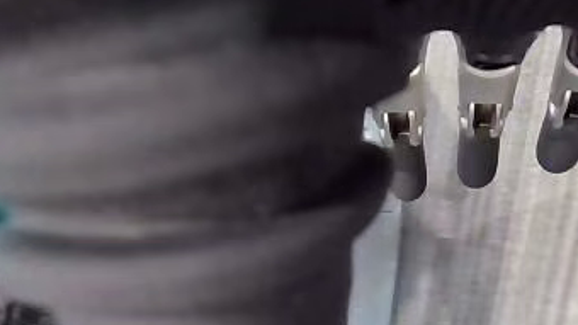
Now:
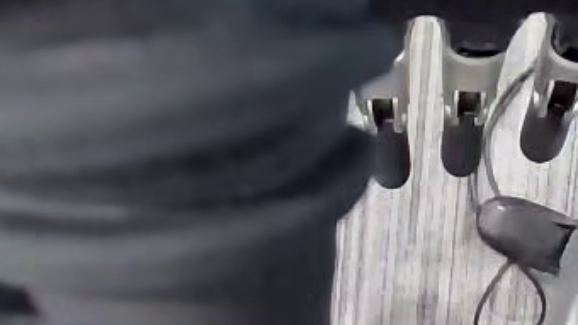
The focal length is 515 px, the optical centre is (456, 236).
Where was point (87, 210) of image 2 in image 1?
moved
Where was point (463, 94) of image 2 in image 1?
moved
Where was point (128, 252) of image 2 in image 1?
moved
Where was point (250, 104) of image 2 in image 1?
on the gripper
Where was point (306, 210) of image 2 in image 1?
on the gripper
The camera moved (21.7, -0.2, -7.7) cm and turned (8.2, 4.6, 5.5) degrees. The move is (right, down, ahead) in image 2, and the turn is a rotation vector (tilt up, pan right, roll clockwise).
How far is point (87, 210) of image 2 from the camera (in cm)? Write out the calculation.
Same point in image 1: it moved, so can't triangulate
Depth by eye ~ 4.4 cm
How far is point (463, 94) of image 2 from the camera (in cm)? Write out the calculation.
Same point in image 1: it moved, so can't triangulate
Depth by eye ~ 15.3 cm
